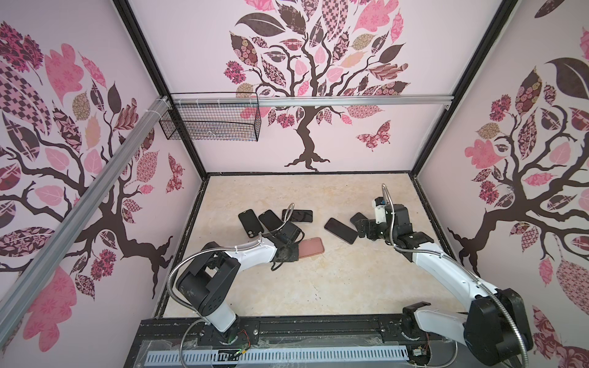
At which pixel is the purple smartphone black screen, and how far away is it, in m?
(342, 230), 1.017 m
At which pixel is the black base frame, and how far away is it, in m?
(385, 330), 0.751 m
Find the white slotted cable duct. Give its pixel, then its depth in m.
(150, 357), 0.710 m
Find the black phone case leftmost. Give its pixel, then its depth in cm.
(249, 221), 103.5 cm
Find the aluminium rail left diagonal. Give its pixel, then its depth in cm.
(126, 157), 67.4 cm
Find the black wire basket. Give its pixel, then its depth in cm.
(196, 116), 96.8 cm
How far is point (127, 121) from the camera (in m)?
0.726
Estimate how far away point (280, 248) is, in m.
0.667
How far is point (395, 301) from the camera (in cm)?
82.0
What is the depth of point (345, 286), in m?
0.854
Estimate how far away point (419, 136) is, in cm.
115.5
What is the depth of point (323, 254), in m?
0.932
